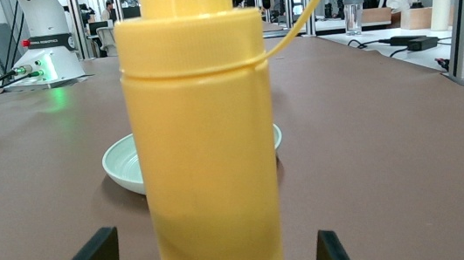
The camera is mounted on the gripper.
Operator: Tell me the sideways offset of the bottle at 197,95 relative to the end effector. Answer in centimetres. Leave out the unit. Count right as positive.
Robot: -0.6
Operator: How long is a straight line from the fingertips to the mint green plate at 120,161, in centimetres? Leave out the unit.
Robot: 24.8
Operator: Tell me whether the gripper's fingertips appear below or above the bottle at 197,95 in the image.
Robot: below
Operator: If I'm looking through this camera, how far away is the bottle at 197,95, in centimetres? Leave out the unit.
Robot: 12.1
